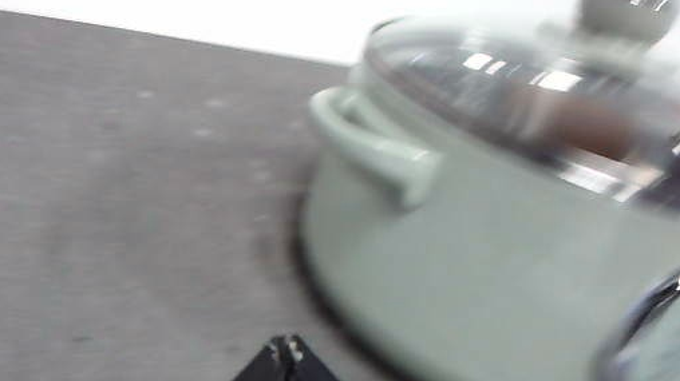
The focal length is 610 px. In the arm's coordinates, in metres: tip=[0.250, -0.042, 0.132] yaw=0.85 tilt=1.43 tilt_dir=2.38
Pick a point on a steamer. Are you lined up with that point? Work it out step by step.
Steamer: at (475, 300)
Where the gripper would land if lowered straight down: below the picture
Gap right in the picture ≈ 0.094 m
Gap up in the picture ≈ 0.111 m
Picture right, in the arm's axes = (cos(yaw), sin(yaw)) = (cos(0.85), sin(0.85)) = (0.660, 0.751)
Picture up, in the arm's axes = (-sin(yaw), cos(yaw)) = (-0.751, 0.660)
Move = gap right × picture right + gap up × picture up = 0.094 × (0.660, 0.751) + 0.111 × (-0.751, 0.660) = (-0.021, 0.144) m
Goal = tip + move = (0.250, -0.042) + (-0.021, 0.144) = (0.229, 0.102) m
Distance to move = √((-0.021)² + 0.144²) = 0.146 m
Lined up (within 0.02 m)? 0.146 ≥ 0.02, so no
